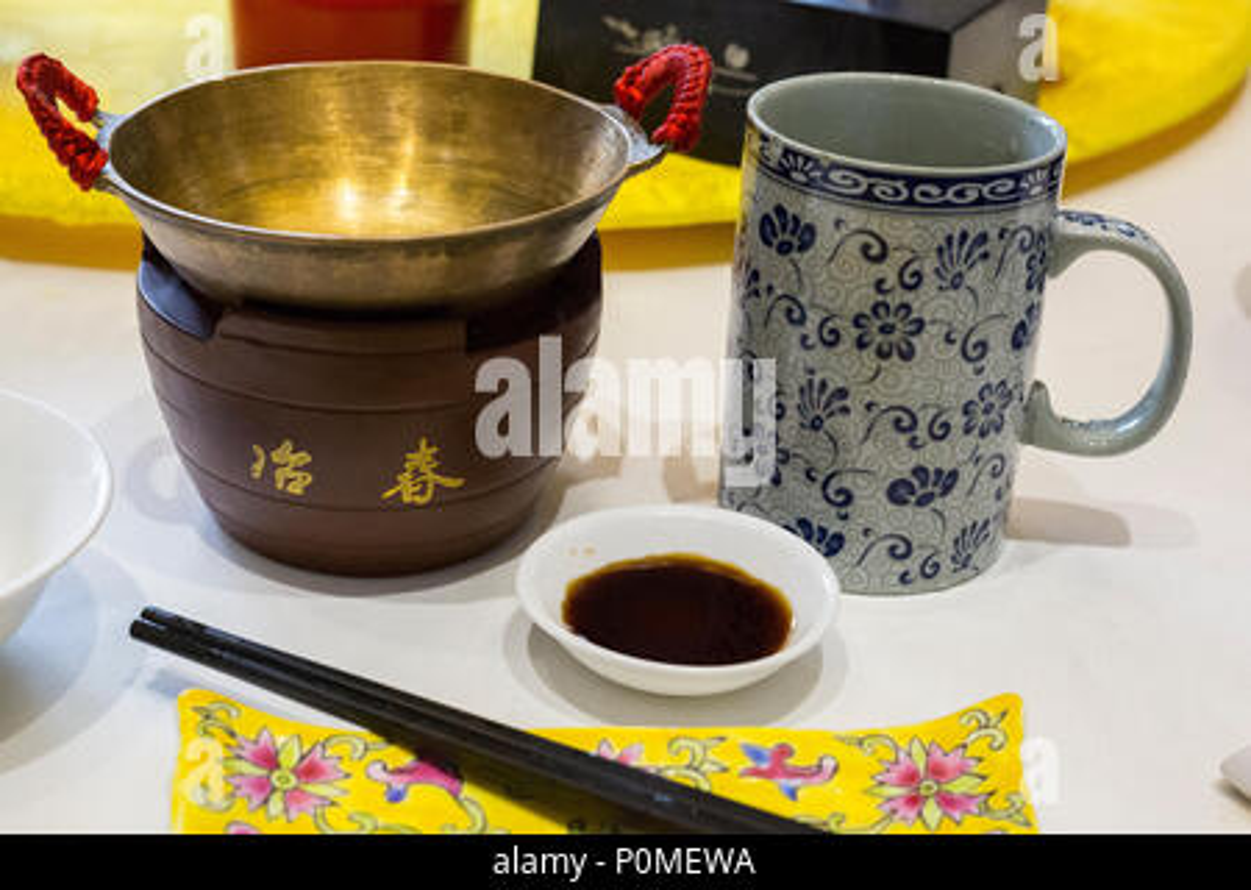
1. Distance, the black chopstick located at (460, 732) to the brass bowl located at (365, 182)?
20.3 cm
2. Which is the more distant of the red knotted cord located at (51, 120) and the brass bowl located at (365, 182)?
the brass bowl
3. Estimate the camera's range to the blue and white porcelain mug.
61.7 cm
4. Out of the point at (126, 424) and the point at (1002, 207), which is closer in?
the point at (1002, 207)
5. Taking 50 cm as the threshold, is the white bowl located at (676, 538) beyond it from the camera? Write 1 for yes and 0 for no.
1
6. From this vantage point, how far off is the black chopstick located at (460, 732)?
57.3 cm
